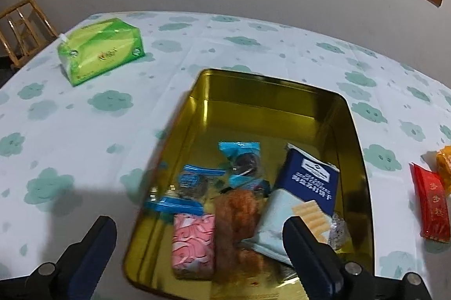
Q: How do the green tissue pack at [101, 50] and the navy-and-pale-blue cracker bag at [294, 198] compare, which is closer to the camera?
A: navy-and-pale-blue cracker bag
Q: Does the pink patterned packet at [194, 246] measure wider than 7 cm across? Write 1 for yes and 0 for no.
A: 0
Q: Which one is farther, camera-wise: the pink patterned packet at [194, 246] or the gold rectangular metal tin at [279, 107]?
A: gold rectangular metal tin
